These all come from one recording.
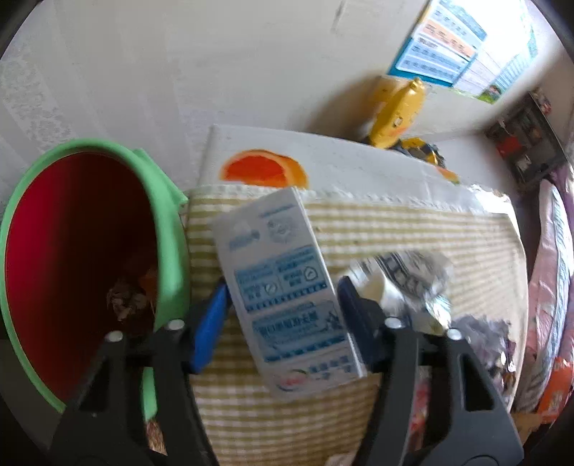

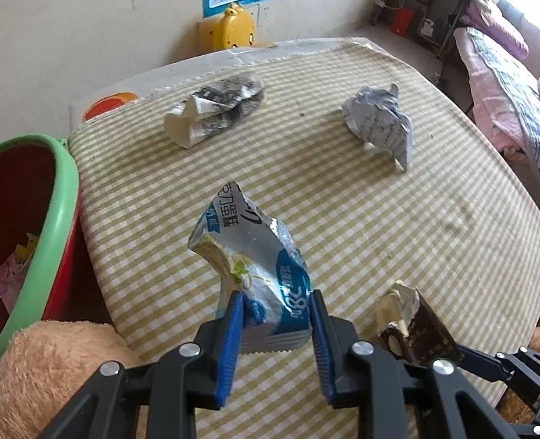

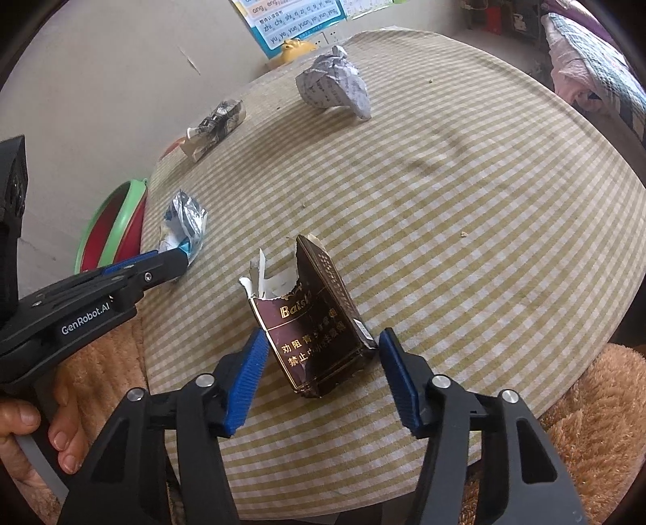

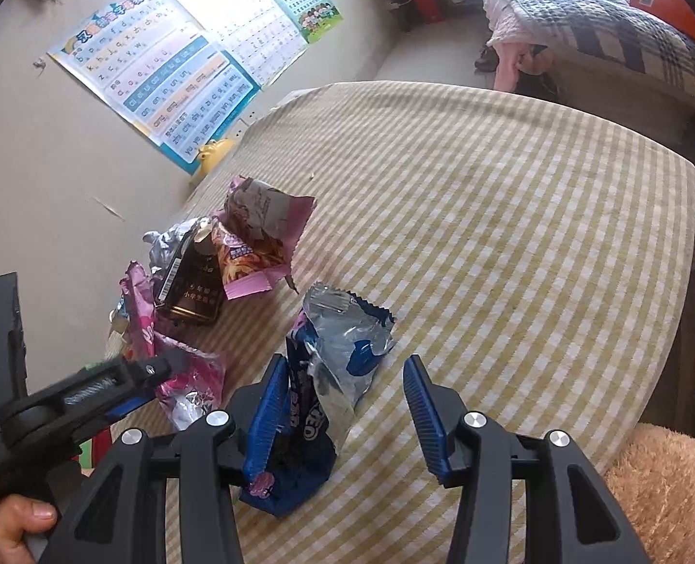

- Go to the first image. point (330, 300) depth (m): 0.098
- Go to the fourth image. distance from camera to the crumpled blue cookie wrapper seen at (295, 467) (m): 0.119
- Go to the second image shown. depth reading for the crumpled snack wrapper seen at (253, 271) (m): 0.124
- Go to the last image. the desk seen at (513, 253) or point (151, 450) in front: point (151, 450)
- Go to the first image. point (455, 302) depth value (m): 0.170
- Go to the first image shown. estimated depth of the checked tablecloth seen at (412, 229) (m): 0.184
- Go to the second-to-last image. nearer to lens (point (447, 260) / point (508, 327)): point (508, 327)
